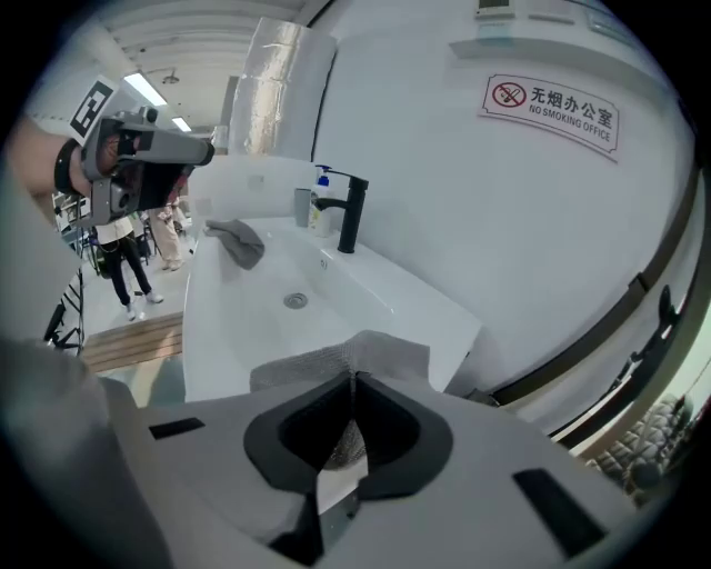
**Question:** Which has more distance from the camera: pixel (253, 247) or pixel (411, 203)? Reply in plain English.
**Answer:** The more distant is pixel (253, 247).

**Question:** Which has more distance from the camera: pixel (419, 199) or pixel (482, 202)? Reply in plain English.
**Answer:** The more distant is pixel (419, 199).

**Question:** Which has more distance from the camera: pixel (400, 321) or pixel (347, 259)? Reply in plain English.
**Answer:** The more distant is pixel (347, 259).

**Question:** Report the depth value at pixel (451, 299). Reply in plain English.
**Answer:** I'd say 324 mm.

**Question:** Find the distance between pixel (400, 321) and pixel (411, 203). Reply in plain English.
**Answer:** Straight line: 277 mm.

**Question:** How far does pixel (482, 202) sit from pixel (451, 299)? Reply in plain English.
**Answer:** Just about 199 mm.

